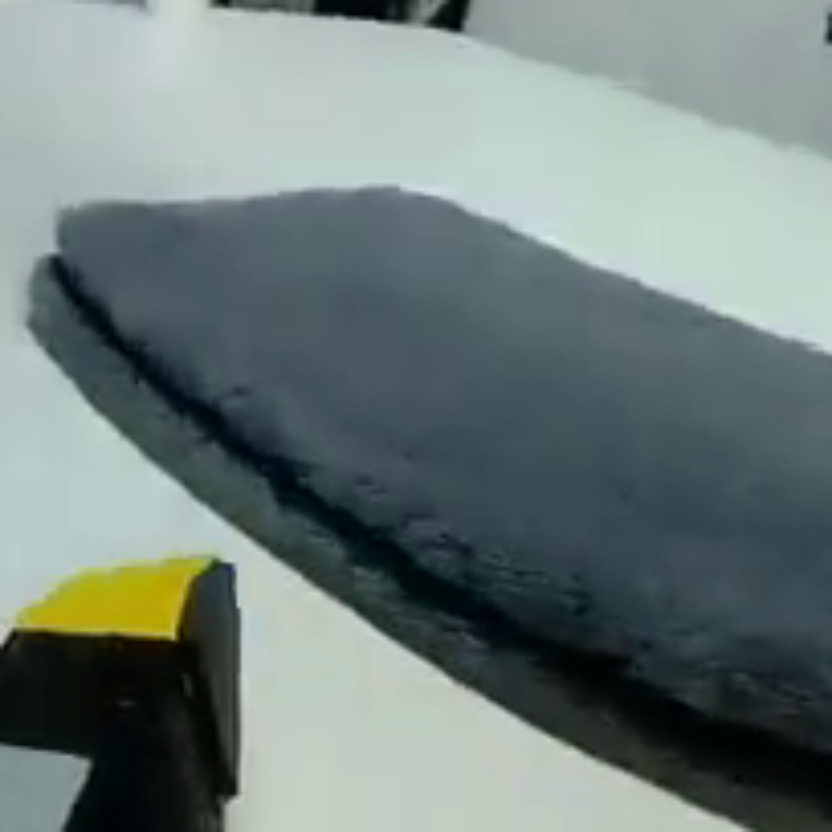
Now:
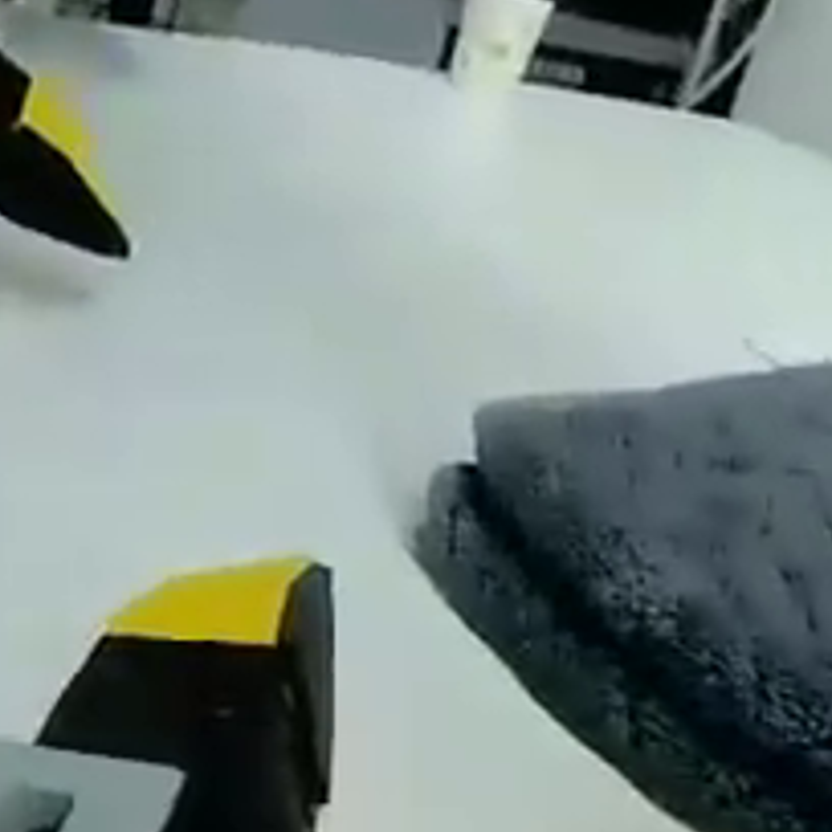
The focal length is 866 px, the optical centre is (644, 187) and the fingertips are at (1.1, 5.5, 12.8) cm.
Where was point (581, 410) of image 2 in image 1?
[143, 216]
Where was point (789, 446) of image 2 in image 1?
[322, 250]
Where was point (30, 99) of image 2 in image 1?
out of view
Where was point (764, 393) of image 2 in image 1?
[301, 205]
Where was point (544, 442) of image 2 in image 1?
[117, 240]
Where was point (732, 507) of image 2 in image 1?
[279, 300]
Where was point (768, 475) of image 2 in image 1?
[305, 273]
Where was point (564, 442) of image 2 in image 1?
[134, 241]
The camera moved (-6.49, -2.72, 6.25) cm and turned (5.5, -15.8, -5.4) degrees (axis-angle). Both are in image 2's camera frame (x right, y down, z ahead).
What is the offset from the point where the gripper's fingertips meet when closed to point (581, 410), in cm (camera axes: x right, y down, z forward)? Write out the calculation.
In image 1: (143, 216)
Lens distortion: too large to triangulate
Depth ~ 17.5 cm
Right of the camera = (x - centre x) * depth / focal length = (581 - 644) * 17.5 / 866 = -1.3 cm
Down from the camera = (y - centre y) * depth / focal length = (410 - 187) * 17.5 / 866 = 4.5 cm
Offset = (right, down, depth) - fingertips = (-1.3, 4.5, 17.5) - (1.1, 5.5, 12.8) = (-2.4, -1.0, 4.7) cm
Between the fingers? no
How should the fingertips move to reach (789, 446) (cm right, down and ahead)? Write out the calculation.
In image 1: (322, 250)
Lens distortion: too large to triangulate
Depth ~ 18.9 cm
Right of the camera ~ 3.3 cm
Down from the camera ~ 5.9 cm
Offset = (right, down, depth) - fingertips = (3.3, 5.9, 18.9) - (1.1, 5.5, 12.8) = (2.2, 0.4, 6.1) cm
Between the fingers? no
